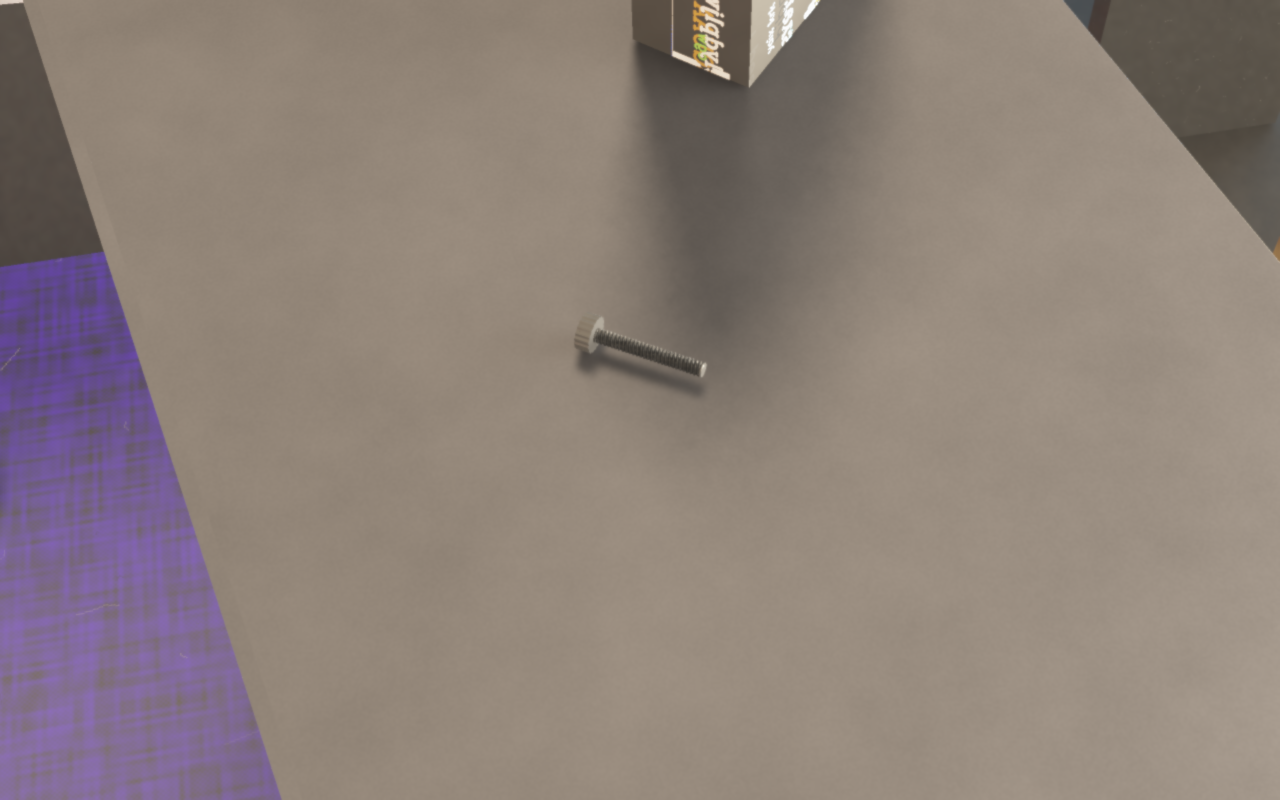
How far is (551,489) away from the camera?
42.4 centimetres

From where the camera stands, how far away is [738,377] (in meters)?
0.442

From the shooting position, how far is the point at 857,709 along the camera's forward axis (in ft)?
1.279

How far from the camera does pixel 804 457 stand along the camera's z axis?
0.428m

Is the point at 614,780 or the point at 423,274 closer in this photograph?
the point at 614,780

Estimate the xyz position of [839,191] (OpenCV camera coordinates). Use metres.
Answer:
(0.053, -0.055, 0.477)

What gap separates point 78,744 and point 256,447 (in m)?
0.553

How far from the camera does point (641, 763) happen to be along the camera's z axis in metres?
0.384

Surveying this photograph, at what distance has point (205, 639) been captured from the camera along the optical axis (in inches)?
37.68

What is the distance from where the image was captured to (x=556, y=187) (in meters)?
0.480

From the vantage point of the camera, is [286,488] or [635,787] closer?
[635,787]

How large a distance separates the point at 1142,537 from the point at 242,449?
21.3 centimetres

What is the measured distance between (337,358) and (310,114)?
0.086 m

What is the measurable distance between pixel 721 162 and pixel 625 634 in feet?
0.475

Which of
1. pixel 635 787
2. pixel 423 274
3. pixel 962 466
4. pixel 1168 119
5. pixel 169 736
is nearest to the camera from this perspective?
pixel 635 787

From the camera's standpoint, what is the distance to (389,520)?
0.420 m

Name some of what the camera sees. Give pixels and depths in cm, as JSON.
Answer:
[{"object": "bolt", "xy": [597, 335], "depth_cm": 44.3}]

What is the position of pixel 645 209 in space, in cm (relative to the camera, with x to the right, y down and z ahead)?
(0.1, -5.0, 47.5)
